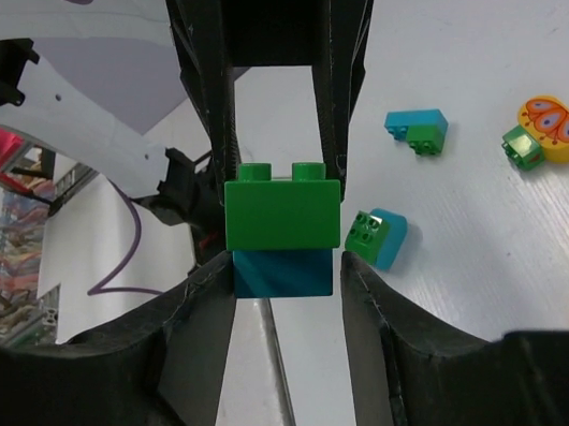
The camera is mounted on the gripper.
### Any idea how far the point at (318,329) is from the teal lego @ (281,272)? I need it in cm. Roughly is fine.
38

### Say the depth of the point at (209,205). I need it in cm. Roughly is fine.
62

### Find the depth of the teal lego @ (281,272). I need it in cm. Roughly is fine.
14

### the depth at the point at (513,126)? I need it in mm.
424

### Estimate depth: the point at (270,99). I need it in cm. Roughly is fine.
69

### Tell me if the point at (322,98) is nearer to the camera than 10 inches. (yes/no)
Yes.

